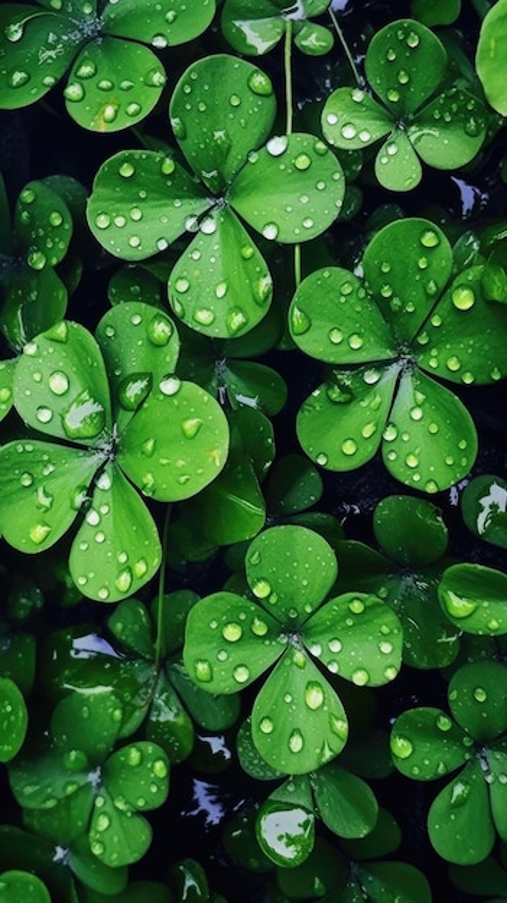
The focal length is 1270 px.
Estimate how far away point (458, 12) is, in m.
0.150
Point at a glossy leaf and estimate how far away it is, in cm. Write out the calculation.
Location: (221, 116)
Endpoints: (211, 191), (231, 56)
Apparent size = √((231 − 211)² + (191 − 56)²) = 136 px
Real size ≈ 1.5 cm
Distance from the camera = focal length × real size ÷ apparent size = 1270 × 1.5 ÷ 136 = 14.0 cm
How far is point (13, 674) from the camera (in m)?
0.155
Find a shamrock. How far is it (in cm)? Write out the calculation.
Location: (218, 195)
Endpoints: (181, 319), (259, 71)
Apparent size = √((259 − 181)² + (319 − 71)²) = 260 px
Real size ≈ 2.9 cm
Distance from the camera = focal length × real size ÷ apparent size = 1270 × 2.9 ÷ 260 = 14.2 cm
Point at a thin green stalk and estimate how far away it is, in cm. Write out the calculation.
Location: (162, 589)
Endpoints: (156, 672), (168, 505)
Apparent size = √((168 − 156)² + (672 − 505)²) = 167 px
Real size ≈ 2.0 cm
Distance from the camera = focal length × real size ÷ apparent size = 1270 × 2.0 ÷ 167 = 15.2 cm
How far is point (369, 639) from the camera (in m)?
0.140
